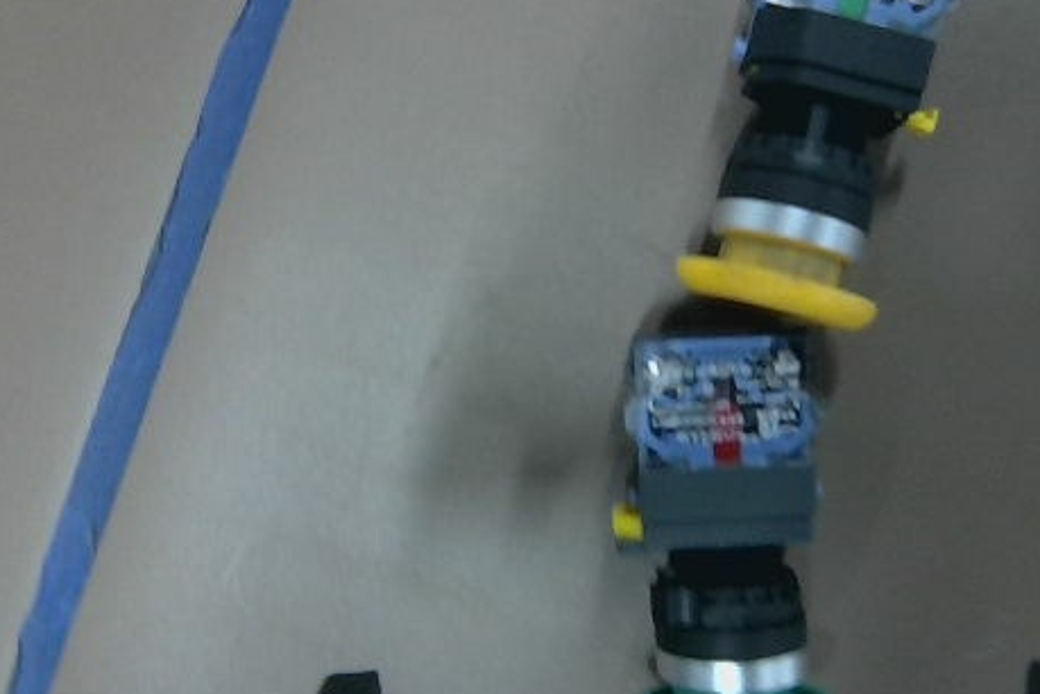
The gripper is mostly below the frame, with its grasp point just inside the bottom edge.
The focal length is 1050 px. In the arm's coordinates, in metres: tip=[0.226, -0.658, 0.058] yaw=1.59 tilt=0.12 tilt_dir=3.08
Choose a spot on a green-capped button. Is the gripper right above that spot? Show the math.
Green-capped button: pixel (726, 640)
Spot straight below the gripper: (681, 628)
Error right in the image ≈ 0.008 m
Error up in the image ≈ -0.002 m
Image right, in the arm's axes = (cos(yaw), sin(yaw)) = (cos(1.59), sin(1.59)) = (-0.019, 1.000)
Image up, in the arm's axes = (-sin(yaw), cos(yaw)) = (-1.000, -0.019)
Move = error right · image right + error up · image up = 0.008 · (-0.019, 1.000) + (-0.002) · (-1.000, -0.019) = (0.002, 0.008) m
New position = tip + move = (0.226, -0.658) + (0.002, 0.008) = (0.228, -0.650) m
Length of the move = √(0.002² + 0.008²) = 0.008 m
Lined up (within 0.02 m)? 0.008 < 0.02, so yes
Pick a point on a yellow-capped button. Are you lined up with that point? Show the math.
Yellow-capped button: pixel (812, 153)
Spot straight below the gripper: (681, 628)
Error right in the image ≈ 0.025 m
Error up in the image ≈ 0.086 m
Image right, in the arm's axes = (cos(yaw), sin(yaw)) = (cos(1.59), sin(1.59)) = (-0.019, 1.000)
Image up, in the arm's axes = (-sin(yaw), cos(yaw)) = (-1.000, -0.019)
Move = error right · image right + error up · image up = 0.025 · (-0.019, 1.000) + 0.086 · (-1.000, -0.019) = (-0.086, 0.023) m
New position = tip + move = (0.226, -0.658) + (-0.086, 0.023) = (0.140, -0.635) m
Length of the move = √((-0.086)² + 0.023²) = 0.089 m
Lined up (within 0.02 m)? 0.089 ≥ 0.02, so no
